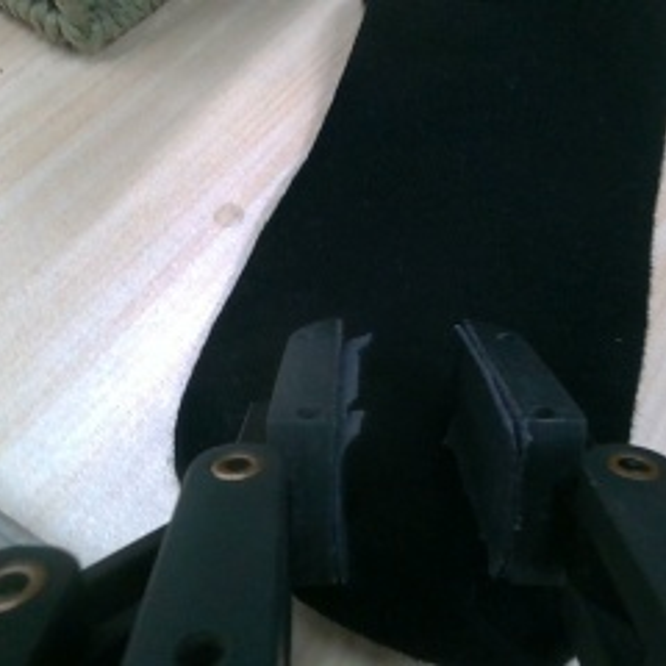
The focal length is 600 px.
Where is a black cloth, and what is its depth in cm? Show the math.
Location: (464, 212)
Edges: (257, 244), (642, 349)
Apparent size = sqrt((642 - 257)^2 + (349 - 244)^2) = 399 px
Real size: about 7.7 cm
Distance from the camera = focal length * real size / apparent size = 600 * 7.7 / 399 = 11.6 cm
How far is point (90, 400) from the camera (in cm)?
10.6
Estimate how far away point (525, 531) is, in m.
0.072
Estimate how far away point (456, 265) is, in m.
0.114
